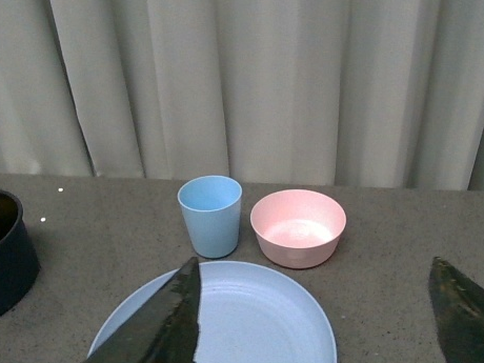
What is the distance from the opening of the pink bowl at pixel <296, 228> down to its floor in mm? roughly 42 mm
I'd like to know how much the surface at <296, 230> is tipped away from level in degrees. roughly 6 deg
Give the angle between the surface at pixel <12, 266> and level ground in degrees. roughly 89 deg
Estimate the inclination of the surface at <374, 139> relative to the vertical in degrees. roughly 2 deg
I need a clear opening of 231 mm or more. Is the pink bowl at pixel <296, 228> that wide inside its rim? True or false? false
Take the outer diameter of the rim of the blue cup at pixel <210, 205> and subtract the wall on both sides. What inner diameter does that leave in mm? roughly 74 mm
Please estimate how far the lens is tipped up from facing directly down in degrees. roughly 58 deg
